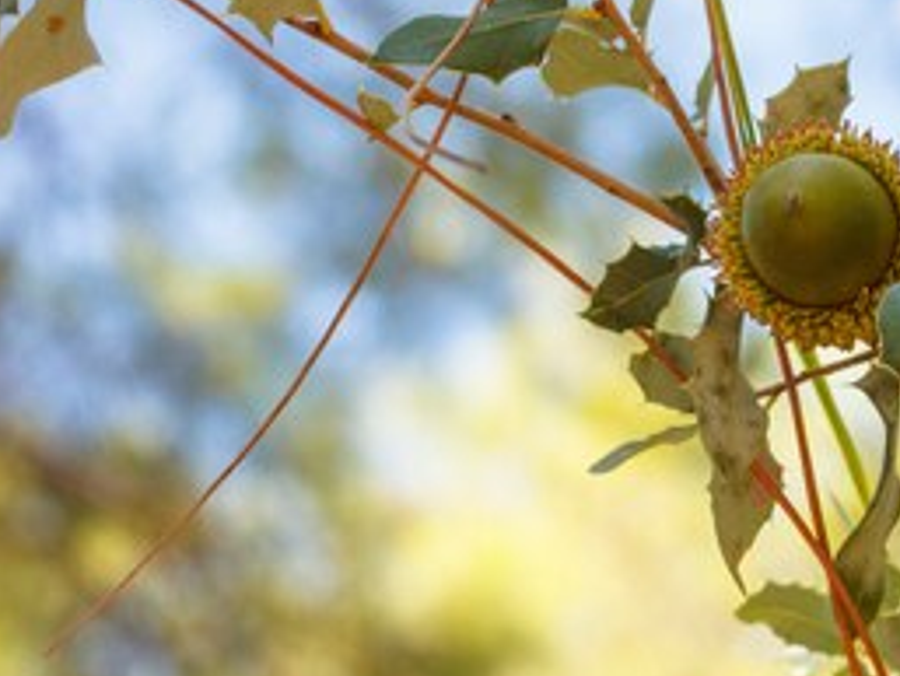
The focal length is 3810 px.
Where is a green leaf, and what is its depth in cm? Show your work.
Location: (730, 432)
Opposite edges: (716, 299), (740, 579)
Size in pixels = sqrt((740 - 716)^2 + (579 - 299)^2) = 281 px
Actual size: about 2.9 cm
Distance from the camera = focal length * actual size / size in pixels = 3810 * 2.9 / 281 = 39.3 cm
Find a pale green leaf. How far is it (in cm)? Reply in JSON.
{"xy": [40, 40], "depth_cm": 40.0}
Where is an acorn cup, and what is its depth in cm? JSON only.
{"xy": [824, 232], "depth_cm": 39.7}
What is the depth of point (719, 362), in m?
0.40
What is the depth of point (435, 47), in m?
0.41
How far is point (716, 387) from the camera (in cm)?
39.4
